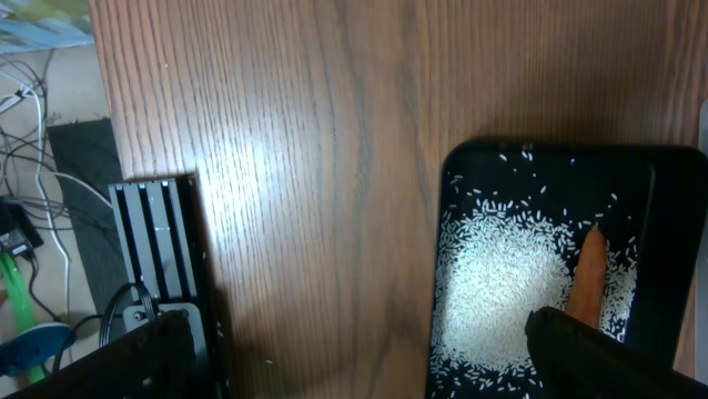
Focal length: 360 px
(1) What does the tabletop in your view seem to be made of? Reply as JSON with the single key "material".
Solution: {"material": "wood"}
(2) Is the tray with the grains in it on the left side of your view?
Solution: No, it's on the right side.
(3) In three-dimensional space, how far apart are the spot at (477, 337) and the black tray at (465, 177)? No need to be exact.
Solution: 14 cm
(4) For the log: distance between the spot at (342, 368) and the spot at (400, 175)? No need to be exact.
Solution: 19 cm
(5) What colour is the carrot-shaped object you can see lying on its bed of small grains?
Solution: Orange-brown
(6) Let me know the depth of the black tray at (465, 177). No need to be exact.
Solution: 29 cm
